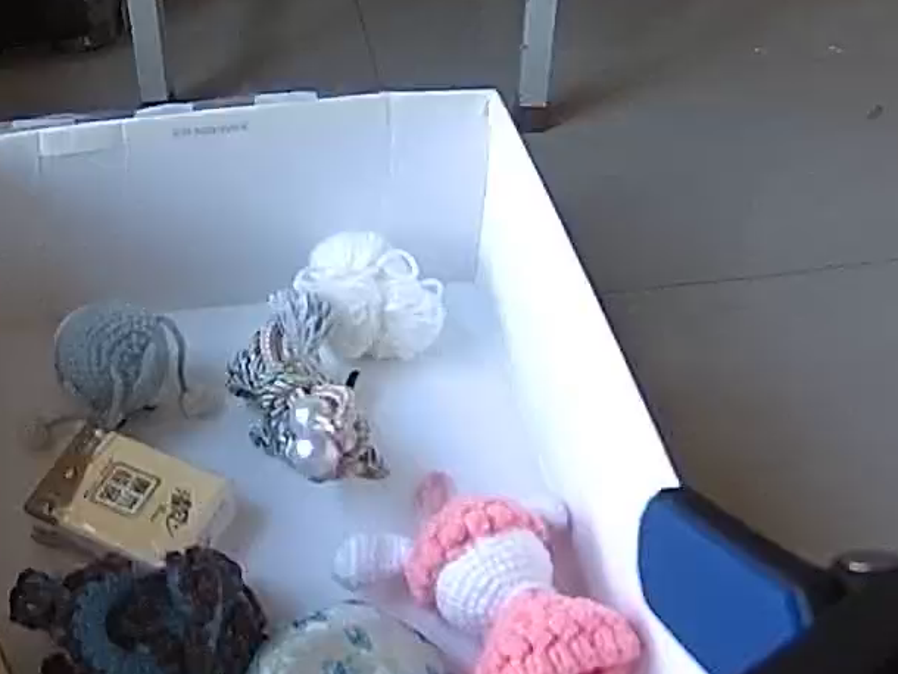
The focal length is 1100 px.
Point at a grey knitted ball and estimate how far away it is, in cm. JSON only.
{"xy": [112, 349], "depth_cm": 47.7}
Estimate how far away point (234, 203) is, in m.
0.524
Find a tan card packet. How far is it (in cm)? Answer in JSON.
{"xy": [134, 504], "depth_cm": 43.6}
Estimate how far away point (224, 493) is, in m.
0.448
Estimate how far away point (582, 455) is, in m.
0.416
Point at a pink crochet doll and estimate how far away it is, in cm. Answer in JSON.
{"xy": [510, 592], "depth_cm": 37.9}
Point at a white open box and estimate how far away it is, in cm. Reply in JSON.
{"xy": [186, 150], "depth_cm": 50.2}
